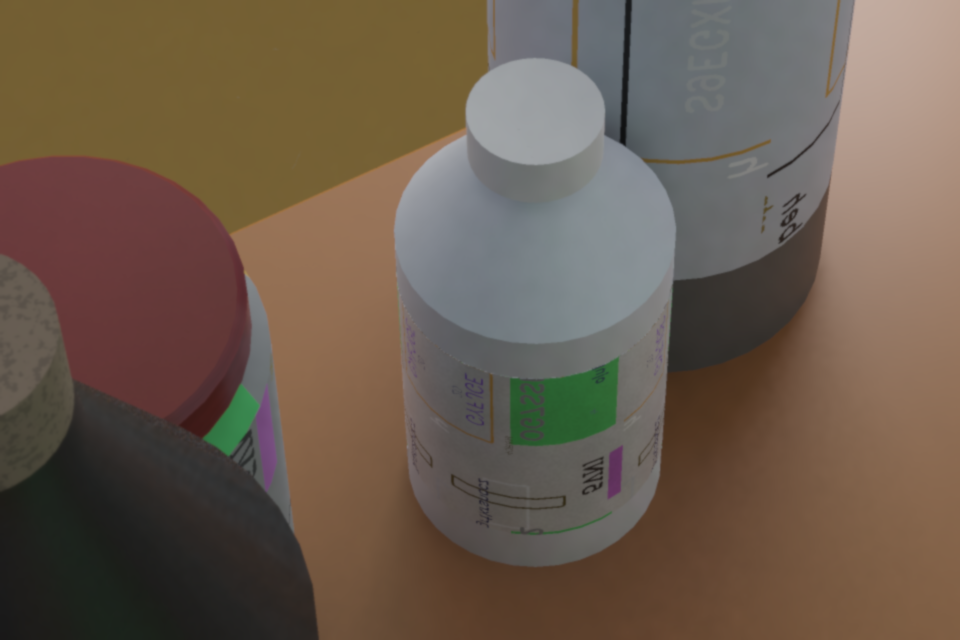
Of the pair the surface at 427,140 and the bottle @ 534,322, the one farther out is the surface at 427,140.
Between the surface at 901,606 and the surface at 354,40, the greater distance from the camera belongs to the surface at 354,40.
How much farther the surface at 596,485 is than the surface at 135,492 from the camera: 28.9 centimeters.
The distance from the camera to the surface at 467,238 is 63.8 centimeters.
From the viewpoint of this photo, the surface at 640,119 is 67.0 centimeters away.
